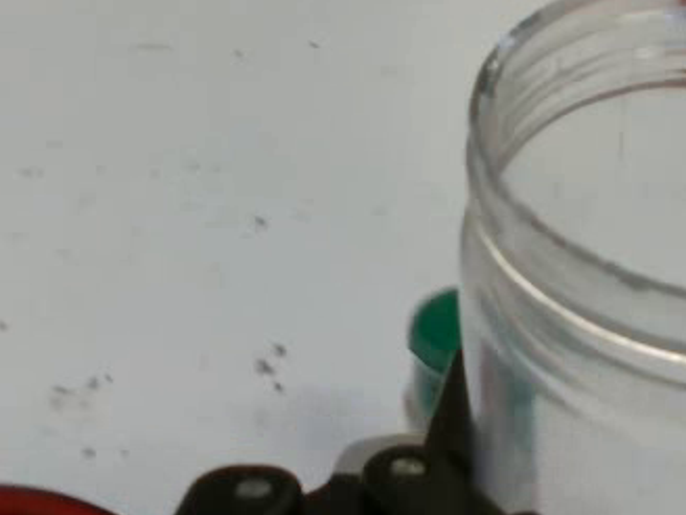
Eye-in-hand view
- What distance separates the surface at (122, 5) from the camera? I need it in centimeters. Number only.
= 71.3
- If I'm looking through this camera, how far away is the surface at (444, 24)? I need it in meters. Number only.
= 0.693
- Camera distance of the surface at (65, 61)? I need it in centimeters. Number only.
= 66.4
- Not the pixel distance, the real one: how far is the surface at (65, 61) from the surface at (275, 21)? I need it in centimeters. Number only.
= 11.4
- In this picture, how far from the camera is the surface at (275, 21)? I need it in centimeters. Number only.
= 69.6
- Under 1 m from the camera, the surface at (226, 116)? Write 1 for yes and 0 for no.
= 1
